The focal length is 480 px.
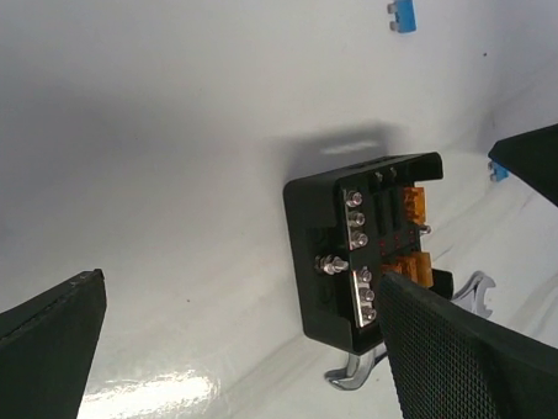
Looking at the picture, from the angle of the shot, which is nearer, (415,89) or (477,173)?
(415,89)

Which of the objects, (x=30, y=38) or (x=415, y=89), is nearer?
(x=30, y=38)

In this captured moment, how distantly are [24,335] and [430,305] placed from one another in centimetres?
8.9

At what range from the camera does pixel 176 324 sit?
0.203 metres

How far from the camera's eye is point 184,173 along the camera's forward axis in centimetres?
20.3

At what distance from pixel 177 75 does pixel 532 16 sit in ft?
1.093

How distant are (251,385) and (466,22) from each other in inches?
10.93

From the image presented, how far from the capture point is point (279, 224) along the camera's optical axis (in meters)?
0.238

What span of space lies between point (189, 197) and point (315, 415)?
14.0 cm

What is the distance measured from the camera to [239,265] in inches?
8.78

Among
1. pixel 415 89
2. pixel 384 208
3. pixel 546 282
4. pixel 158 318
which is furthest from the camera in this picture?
pixel 546 282

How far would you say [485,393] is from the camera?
8.6cm

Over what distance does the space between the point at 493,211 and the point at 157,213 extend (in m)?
0.275

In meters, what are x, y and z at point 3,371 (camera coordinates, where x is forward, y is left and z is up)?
(0.085, 0.052, -0.030)

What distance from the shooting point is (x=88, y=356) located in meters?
0.132

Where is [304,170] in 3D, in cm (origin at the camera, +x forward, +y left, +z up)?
(24.8, -1.3, 2.0)

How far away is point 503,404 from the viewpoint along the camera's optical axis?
0.264 feet

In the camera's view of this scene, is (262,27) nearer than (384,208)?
Yes

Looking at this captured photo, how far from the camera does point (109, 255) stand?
183 mm

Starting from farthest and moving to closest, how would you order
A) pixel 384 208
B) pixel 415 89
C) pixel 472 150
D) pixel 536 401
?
pixel 472 150, pixel 415 89, pixel 384 208, pixel 536 401

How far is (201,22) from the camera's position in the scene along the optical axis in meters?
0.206

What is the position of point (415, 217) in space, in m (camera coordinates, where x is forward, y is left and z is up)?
(0.260, -0.071, -0.004)

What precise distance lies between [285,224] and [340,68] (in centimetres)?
9.1
